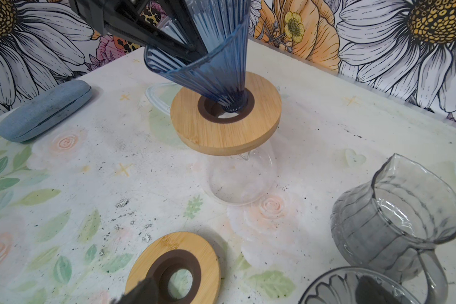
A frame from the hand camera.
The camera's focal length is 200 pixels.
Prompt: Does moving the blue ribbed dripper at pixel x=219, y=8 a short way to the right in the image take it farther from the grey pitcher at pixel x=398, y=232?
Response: no

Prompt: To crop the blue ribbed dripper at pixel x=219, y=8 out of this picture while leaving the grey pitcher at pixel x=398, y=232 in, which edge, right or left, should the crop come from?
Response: left

